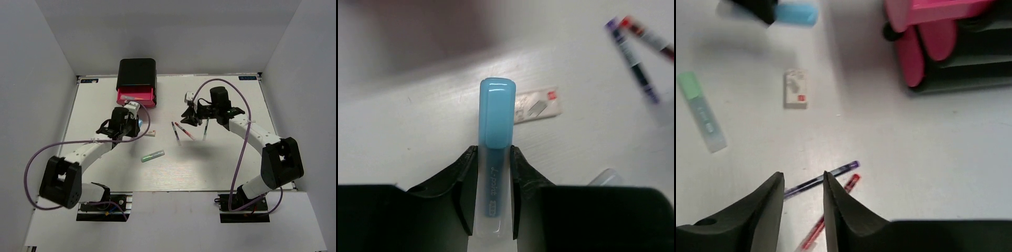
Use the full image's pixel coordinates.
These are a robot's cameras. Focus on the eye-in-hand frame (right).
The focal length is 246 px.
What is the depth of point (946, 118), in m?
0.359
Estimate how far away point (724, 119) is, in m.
0.324
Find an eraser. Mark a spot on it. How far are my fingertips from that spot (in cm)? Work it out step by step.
Where the fingertips would meet: pixel (803, 178), depth ~ 14.9 cm
Eraser: pixel (795, 88), depth ~ 33.1 cm
Forward = object depth - fingertip depth = 33.1 - 14.9 = 18.2 cm
Right of the fingertips ~ -1.8 cm
Down from the fingertips ~ -10.1 cm
Straight-line distance = sqrt(forward**2 + right**2 + down**2) = sqrt(18.2**2 + (-1.8)**2 + (-10.1)**2) = 20.9 cm
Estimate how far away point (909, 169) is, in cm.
33.1
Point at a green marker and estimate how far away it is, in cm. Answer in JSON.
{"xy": [701, 111], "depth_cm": 31.7}
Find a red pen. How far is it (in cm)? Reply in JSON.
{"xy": [813, 234], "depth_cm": 29.1}
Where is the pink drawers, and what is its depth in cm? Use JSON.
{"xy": [926, 35], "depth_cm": 30.1}
